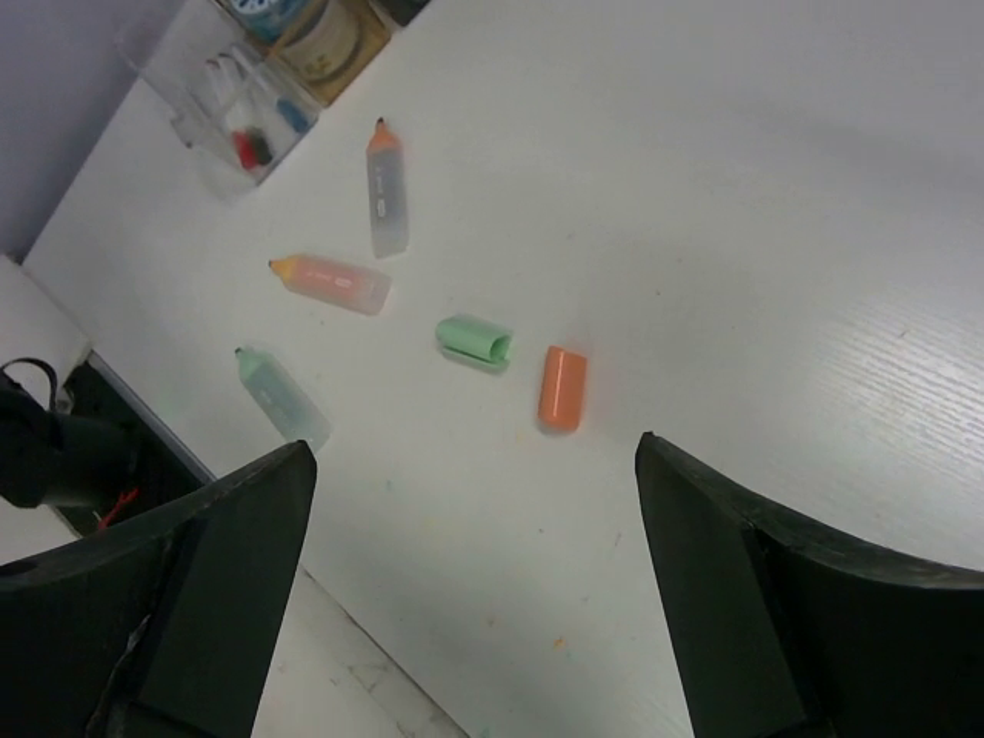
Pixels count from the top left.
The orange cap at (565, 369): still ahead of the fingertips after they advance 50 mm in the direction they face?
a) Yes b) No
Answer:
a
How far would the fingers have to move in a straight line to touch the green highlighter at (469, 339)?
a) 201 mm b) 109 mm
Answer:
a
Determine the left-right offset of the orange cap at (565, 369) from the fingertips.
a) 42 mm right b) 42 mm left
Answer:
a
